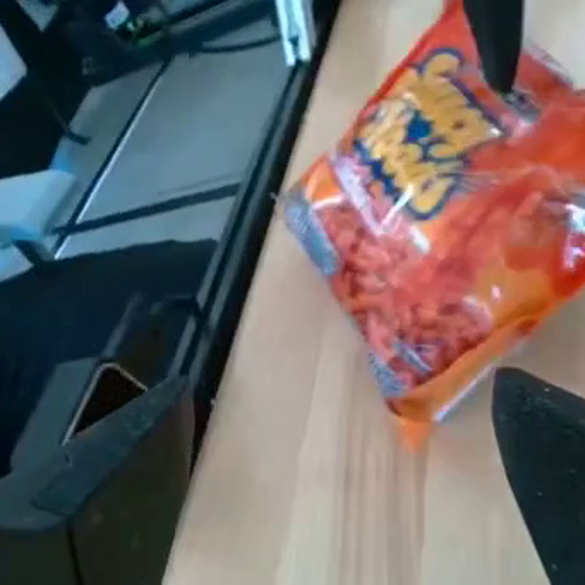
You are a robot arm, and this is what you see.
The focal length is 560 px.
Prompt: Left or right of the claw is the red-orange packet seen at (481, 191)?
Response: right

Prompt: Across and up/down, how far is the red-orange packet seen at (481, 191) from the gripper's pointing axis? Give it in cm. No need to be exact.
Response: 5 cm right and 3 cm up

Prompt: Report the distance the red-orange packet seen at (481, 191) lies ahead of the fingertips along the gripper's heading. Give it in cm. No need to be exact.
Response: 7 cm

